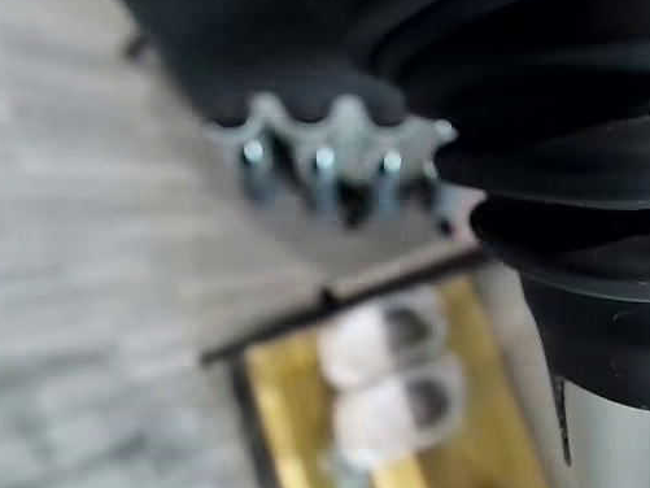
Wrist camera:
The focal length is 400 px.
- Estimate the camera's range to the surface at column 269, row 177.
A: 88 mm
B: 28 mm
C: 156 mm
D: 50 mm
- C
- Where along the depth axis is the surface at column 601, row 326, counting from the camera?
A: 80 mm
B: 159 mm
C: 316 mm
D: 628 mm
- A
- Give me the depth of the surface at column 622, row 357.
A: 53 mm
B: 79 mm
C: 35 mm
- B
- Depth to the surface at column 463, row 21, please.
A: 122 mm
B: 235 mm
C: 63 mm
- C
- Is distance camera to the surface at column 648, row 418 smaller than 38 mm?
A: No
B: Yes
- A
- Need depth of the surface at column 531, row 260 from the camera.
A: 39 mm
B: 74 mm
- B
- How far does the camera sit from the surface at column 306, row 9?
A: 75 mm
B: 130 mm
- A
